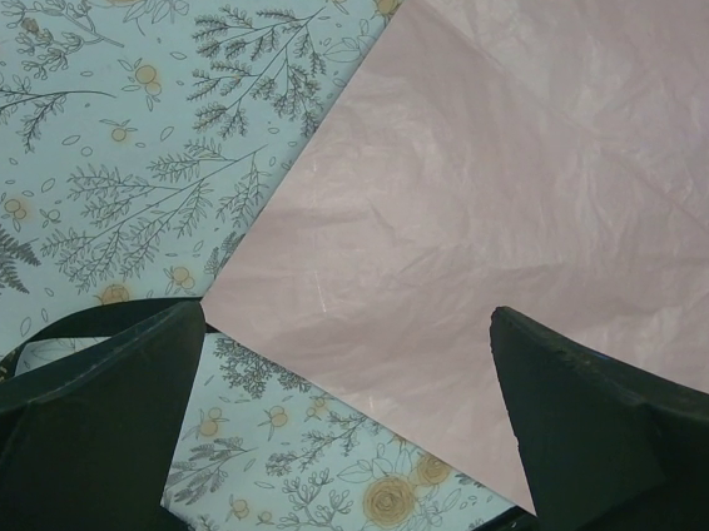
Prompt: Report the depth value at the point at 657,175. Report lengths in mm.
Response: That's 386 millimetres.

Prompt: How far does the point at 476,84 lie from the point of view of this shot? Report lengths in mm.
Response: The camera is 352 millimetres from the point at 476,84.

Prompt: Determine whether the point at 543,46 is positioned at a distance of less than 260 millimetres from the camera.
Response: nope

